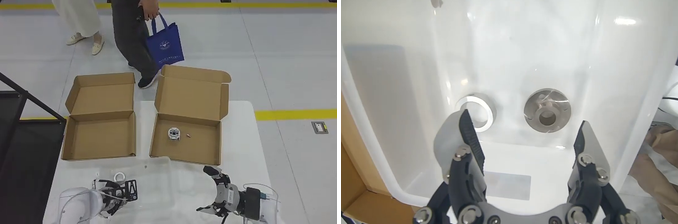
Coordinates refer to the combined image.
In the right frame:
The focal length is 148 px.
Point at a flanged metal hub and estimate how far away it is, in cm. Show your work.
Position in the image: (546, 115)
Edge pixels: (531, 94), (563, 127)
Span in pixels = sqrt((563 - 531)^2 + (127 - 94)^2) = 46 px
Actual span ≈ 5.7 cm
Depth = focal length * actual span / span in pixels = 148 * 5.7 / 46 = 18.3 cm
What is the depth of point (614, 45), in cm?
14.5
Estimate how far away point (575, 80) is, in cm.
16.7
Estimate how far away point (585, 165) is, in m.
0.09
